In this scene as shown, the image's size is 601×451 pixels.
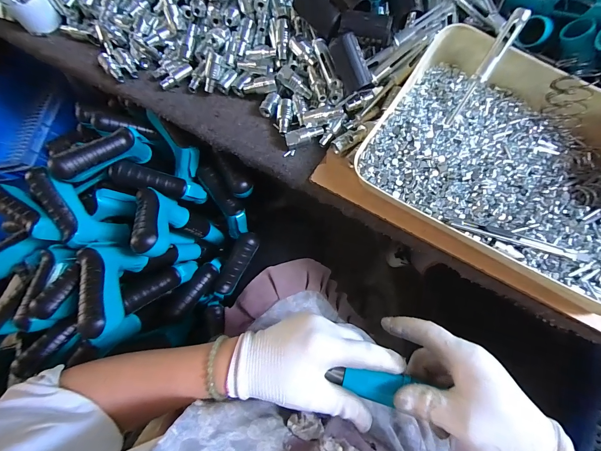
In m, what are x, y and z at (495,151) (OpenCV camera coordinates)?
(0.225, -0.085, 0.338)

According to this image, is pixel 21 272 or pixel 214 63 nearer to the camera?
pixel 214 63

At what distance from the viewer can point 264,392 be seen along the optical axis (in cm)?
25.1

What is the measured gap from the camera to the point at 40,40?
53.3 centimetres

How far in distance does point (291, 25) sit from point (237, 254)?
0.340 m

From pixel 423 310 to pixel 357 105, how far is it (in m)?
0.565

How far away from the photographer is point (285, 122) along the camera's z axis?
41.7cm

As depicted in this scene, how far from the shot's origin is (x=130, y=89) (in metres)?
0.471

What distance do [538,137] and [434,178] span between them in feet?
0.496

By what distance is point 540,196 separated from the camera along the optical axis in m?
0.317

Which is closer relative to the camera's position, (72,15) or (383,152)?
(383,152)

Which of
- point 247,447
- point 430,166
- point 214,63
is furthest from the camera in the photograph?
point 214,63

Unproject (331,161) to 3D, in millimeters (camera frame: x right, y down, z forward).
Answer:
(43, -84, 400)

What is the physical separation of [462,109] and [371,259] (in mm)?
612

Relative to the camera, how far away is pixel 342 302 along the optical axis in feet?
2.207

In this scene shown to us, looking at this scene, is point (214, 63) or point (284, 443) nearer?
point (284, 443)

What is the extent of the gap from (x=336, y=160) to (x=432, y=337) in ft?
0.793

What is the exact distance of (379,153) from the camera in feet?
1.124

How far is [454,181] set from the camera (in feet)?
1.054

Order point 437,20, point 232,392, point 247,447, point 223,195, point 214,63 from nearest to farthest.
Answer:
point 247,447 < point 232,392 < point 437,20 < point 214,63 < point 223,195

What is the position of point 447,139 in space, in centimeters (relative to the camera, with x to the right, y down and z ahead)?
(17.2, -10.0, 34.7)

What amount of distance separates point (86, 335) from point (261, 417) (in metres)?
0.210

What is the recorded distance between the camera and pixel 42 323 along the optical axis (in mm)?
394
